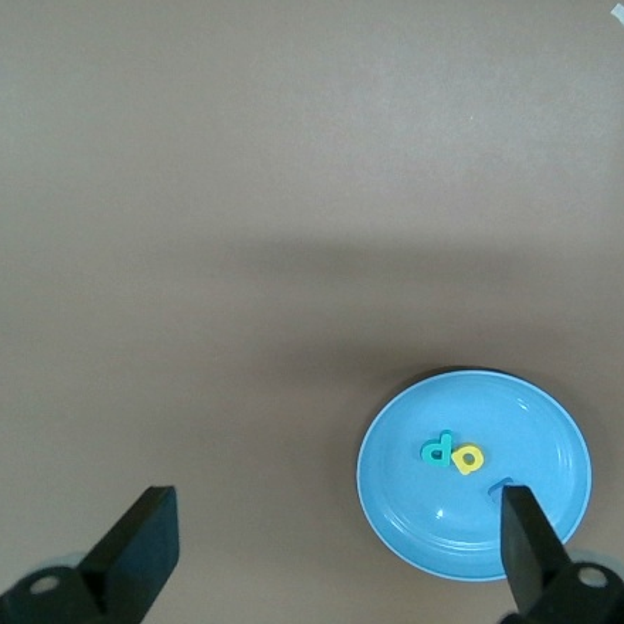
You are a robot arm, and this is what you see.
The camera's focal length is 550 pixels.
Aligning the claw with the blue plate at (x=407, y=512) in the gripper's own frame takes 1.5 inches to the right and 6.6 inches down.
